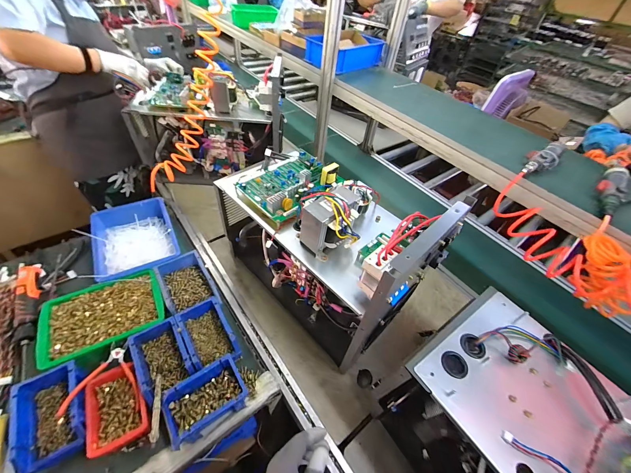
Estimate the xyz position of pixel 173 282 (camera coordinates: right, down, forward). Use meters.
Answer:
(-0.396, 0.127, 0.746)

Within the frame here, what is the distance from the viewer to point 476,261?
59.70 inches

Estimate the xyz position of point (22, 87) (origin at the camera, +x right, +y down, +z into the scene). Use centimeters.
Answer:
(-93.6, -47.7, 85.4)

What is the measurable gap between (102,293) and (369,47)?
126.5 cm

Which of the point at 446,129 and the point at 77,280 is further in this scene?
the point at 446,129

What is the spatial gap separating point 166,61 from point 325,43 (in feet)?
2.260

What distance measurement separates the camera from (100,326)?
0.636 metres

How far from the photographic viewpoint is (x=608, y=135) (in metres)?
1.230

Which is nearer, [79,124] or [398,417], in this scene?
[398,417]

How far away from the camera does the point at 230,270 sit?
0.879 metres

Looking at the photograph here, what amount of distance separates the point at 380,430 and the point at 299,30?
1.386 meters

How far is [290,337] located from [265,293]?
0.515 feet

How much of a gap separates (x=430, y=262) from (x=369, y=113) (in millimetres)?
643

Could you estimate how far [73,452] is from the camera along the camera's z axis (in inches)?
19.51

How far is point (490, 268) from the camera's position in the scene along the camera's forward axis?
1396 millimetres

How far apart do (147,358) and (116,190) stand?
814mm

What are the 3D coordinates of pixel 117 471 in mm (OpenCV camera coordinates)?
(-376, 447, 508)

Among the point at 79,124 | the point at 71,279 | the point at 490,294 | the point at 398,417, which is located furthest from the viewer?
the point at 79,124

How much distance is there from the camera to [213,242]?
937 mm

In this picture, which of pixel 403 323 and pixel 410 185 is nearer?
pixel 403 323

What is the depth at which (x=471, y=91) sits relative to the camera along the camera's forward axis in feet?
6.698

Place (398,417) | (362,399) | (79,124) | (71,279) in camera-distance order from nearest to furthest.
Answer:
(398,417) < (362,399) < (71,279) < (79,124)

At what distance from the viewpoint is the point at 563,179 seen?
726mm
